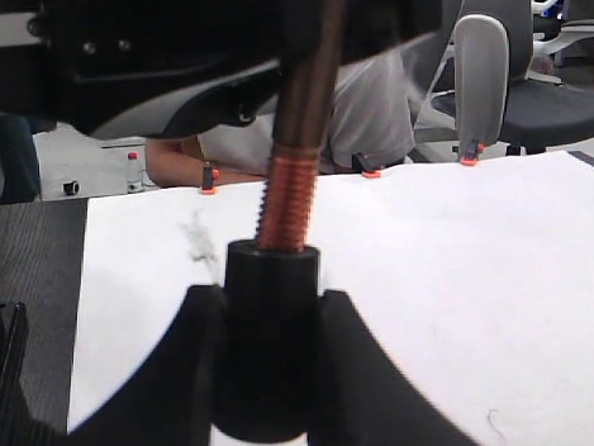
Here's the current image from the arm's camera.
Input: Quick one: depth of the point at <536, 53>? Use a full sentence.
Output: The camera is separated from the point at <536, 53> by 2267 millimetres.
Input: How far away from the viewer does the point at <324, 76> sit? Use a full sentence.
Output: The point at <324, 76> appears at a camera distance of 104 millimetres.
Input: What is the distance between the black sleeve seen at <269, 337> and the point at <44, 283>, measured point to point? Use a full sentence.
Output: A straight line from the black sleeve seen at <269, 337> to the point at <44, 283> would be 473 millimetres long.
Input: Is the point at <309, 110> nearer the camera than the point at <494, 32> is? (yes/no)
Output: yes
